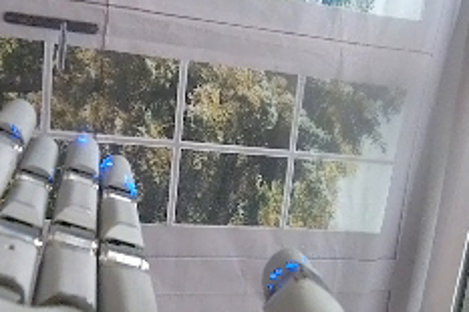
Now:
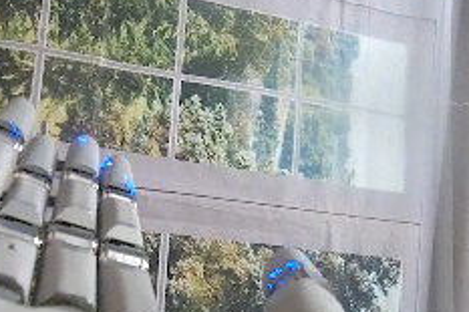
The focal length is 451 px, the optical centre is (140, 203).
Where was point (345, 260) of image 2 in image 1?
[353, 89]
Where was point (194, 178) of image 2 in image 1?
[212, 3]
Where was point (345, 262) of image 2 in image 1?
[353, 91]
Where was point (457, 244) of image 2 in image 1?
[465, 74]
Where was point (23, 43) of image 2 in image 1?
out of view
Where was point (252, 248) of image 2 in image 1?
[266, 76]
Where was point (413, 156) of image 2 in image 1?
out of view
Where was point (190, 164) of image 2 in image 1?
out of view
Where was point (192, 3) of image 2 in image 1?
out of view
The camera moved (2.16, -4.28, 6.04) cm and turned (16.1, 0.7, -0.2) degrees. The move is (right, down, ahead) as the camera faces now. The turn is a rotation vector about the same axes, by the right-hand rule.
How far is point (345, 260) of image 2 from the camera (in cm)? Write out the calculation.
Match in image 1: (353, 89)
Lens distortion: small, but non-square pixels can throw off triangulation
Depth by eye ≈ 70.3 cm
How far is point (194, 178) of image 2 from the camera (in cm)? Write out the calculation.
Match in image 1: (212, 3)
Lens distortion: small, but non-square pixels can throw off triangulation
Depth by eye ≈ 65.6 cm
